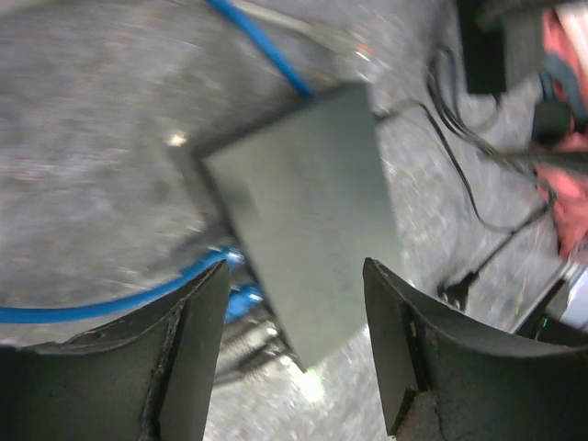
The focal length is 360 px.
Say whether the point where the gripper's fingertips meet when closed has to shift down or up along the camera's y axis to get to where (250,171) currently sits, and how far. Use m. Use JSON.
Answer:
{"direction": "up", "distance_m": 0.043}

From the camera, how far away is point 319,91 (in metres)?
0.22

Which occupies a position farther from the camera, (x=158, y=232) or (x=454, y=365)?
(x=158, y=232)

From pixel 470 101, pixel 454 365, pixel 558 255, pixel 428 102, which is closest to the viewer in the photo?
pixel 454 365

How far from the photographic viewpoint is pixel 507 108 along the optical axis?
0.35 metres

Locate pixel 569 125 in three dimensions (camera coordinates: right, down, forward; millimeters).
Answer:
(295, -106, 390)

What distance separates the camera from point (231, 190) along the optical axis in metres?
0.17

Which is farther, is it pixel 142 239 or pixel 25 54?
pixel 142 239

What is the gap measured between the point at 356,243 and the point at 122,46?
0.16 metres

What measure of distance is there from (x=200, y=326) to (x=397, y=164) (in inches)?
8.36

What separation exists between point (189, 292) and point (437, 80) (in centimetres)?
26.1

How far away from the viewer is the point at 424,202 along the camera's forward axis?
0.31m

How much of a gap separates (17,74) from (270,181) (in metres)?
0.11

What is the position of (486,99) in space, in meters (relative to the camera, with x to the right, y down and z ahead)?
(0.172, -0.112, 0.327)

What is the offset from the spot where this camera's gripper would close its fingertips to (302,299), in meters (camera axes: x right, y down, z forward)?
(0.004, 0.028, 0.064)

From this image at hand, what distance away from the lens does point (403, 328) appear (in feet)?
0.32

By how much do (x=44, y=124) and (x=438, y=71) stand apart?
0.26m

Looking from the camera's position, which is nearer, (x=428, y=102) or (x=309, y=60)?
(x=309, y=60)

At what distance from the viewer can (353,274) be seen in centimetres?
23.1

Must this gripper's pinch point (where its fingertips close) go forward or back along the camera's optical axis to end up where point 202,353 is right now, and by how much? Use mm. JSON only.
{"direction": "back", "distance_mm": 38}

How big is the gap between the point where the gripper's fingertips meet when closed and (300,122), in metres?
0.07

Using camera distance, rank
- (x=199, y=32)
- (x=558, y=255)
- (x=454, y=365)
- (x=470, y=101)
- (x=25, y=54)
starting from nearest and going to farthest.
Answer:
1. (x=454, y=365)
2. (x=25, y=54)
3. (x=199, y=32)
4. (x=470, y=101)
5. (x=558, y=255)

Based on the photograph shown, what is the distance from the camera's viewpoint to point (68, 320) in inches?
6.41

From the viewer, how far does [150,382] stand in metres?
0.07

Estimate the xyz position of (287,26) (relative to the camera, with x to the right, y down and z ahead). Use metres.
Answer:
(-0.007, -0.107, 0.196)

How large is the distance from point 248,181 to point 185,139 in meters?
0.04

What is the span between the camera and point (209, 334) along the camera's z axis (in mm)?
120
